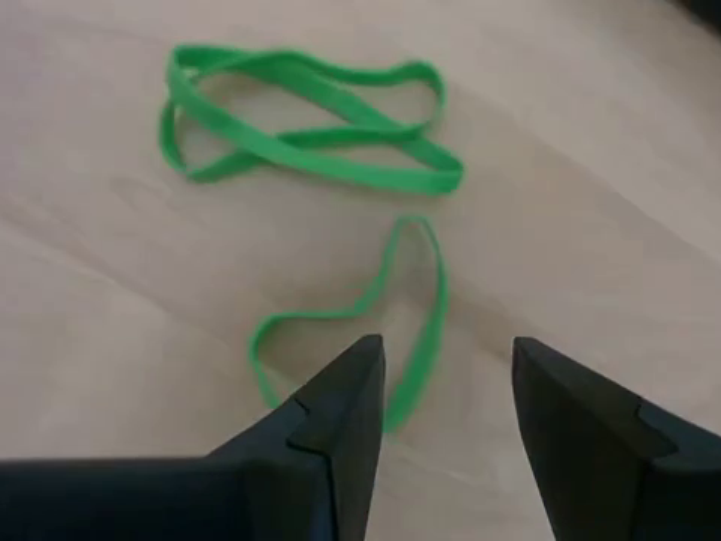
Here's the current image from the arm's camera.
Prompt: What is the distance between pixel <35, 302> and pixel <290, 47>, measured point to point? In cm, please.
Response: 9.2 centimetres.

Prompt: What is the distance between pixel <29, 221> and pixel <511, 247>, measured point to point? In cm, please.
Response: 12.5 centimetres.

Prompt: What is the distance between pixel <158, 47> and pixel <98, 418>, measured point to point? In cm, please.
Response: 9.6 centimetres.

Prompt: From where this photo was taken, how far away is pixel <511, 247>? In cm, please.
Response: 13.5 centimetres.

